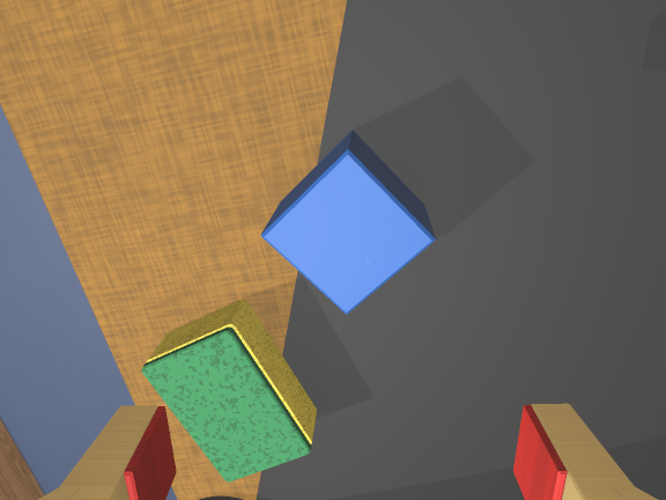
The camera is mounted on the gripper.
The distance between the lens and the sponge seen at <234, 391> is 28 cm.
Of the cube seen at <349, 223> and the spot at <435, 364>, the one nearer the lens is the cube seen at <349, 223>.
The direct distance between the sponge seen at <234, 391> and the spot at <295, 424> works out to 4 cm.
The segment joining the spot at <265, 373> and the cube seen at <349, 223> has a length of 11 cm.
